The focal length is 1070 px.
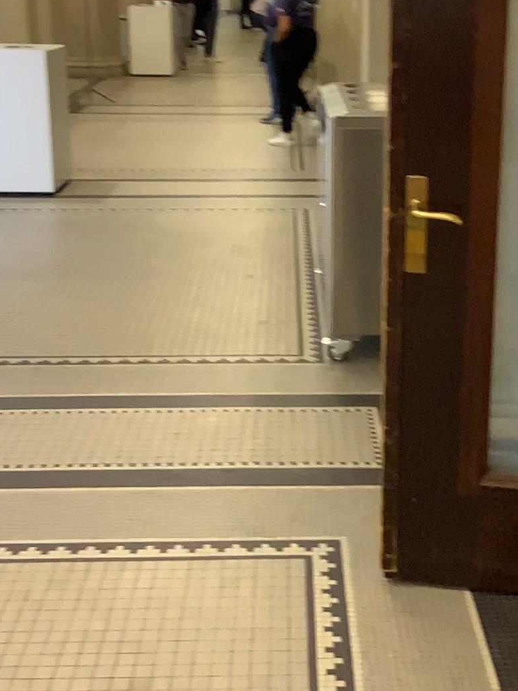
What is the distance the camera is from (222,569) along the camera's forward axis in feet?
9.58

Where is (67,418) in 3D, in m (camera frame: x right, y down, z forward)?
(-0.67, 0.25, 3.85)

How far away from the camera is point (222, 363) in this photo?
432 centimetres

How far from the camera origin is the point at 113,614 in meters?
2.74

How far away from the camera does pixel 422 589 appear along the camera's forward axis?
9.20ft

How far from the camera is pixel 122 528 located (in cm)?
314

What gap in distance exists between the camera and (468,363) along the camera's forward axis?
8.46ft

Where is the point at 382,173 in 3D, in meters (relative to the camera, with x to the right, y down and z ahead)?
(0.30, -0.42, 2.56)

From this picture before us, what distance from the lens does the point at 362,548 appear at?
299 centimetres

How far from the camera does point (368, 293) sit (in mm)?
3963

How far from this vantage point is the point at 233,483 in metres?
3.38
